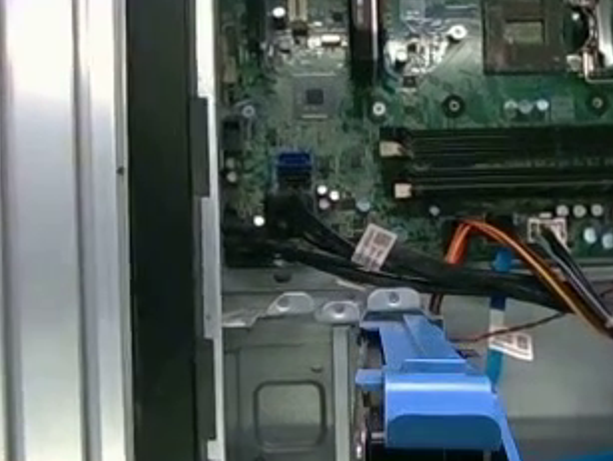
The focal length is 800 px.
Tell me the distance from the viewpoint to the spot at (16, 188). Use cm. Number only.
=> 43.2
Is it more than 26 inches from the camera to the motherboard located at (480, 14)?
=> No
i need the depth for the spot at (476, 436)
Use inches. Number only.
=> 4.4
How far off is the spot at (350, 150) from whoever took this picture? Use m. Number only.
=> 0.404
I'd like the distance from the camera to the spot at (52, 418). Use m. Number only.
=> 0.423
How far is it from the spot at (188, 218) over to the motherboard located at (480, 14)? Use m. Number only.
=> 0.228
